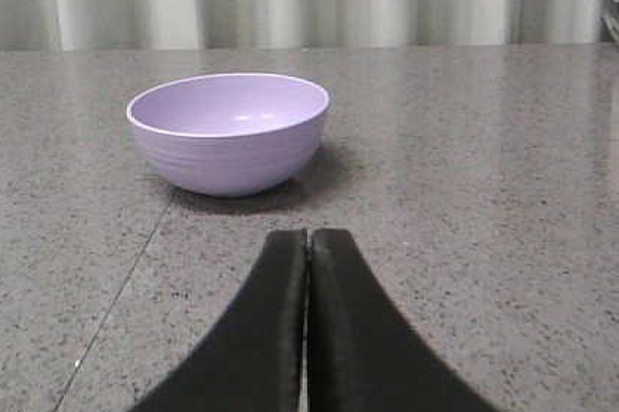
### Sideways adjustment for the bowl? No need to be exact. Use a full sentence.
Measured left/right from the fingertips, the bowl sits 4 cm left.

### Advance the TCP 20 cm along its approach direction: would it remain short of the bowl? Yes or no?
yes

